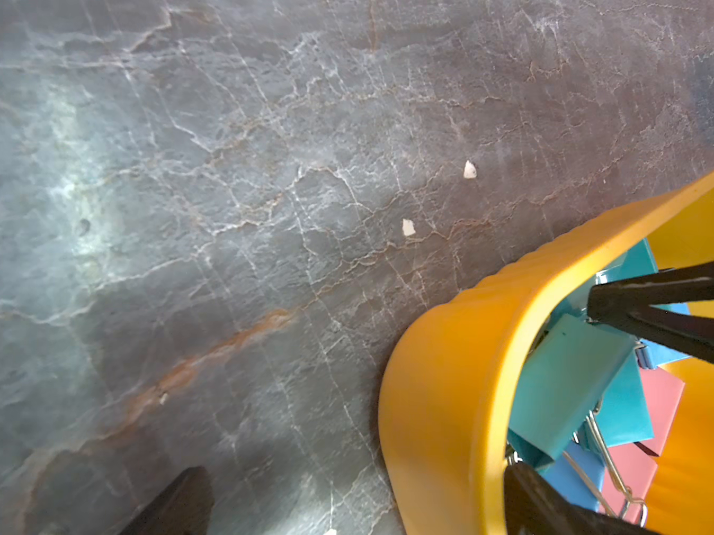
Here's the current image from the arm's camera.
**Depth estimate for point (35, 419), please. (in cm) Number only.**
8.9

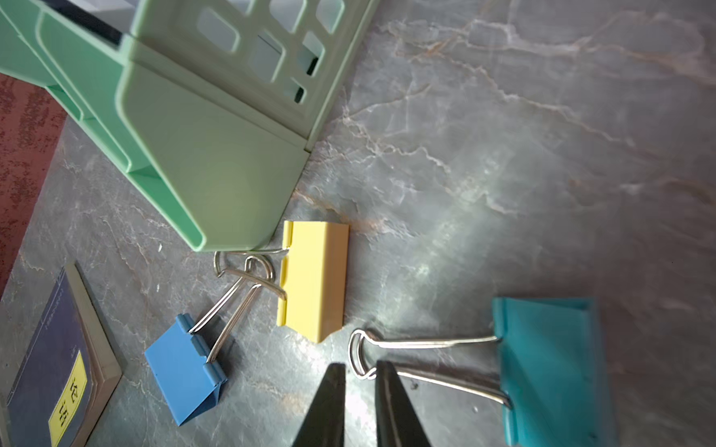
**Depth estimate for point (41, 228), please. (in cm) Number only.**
32.6

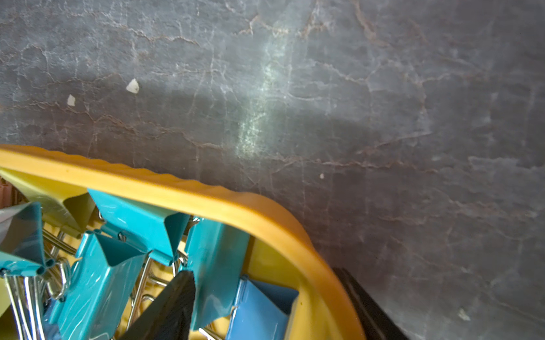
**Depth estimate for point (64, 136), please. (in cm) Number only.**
14.4

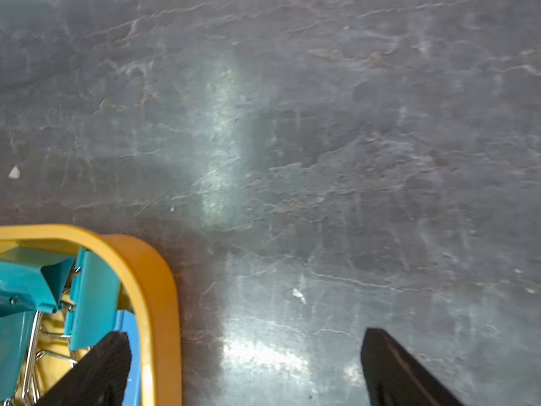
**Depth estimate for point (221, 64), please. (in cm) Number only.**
19.2

